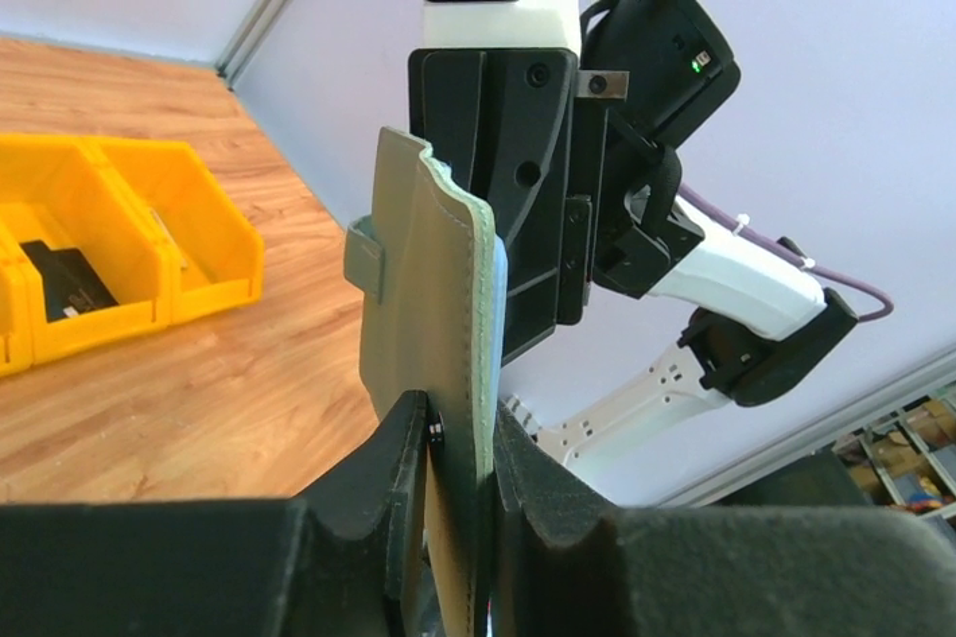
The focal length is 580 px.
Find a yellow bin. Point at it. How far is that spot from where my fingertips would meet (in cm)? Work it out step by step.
Where the fingertips would meet: at (459, 401), depth ≈ 14.9 cm
Yellow bin: at (30, 178), depth ≈ 50.1 cm
Forward = object depth - fingertip depth = 50.1 - 14.9 = 35.2 cm
Right of the fingertips ≈ -37.6 cm
Down from the fingertips ≈ -15.0 cm
Straight-line distance = sqrt(forward^2 + right^2 + down^2) = sqrt(35.2^2 + (-37.6)^2 + (-15.0)^2) = 53.6 cm
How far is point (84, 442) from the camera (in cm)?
43.8
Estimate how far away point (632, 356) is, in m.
0.90
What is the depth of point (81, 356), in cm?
47.7
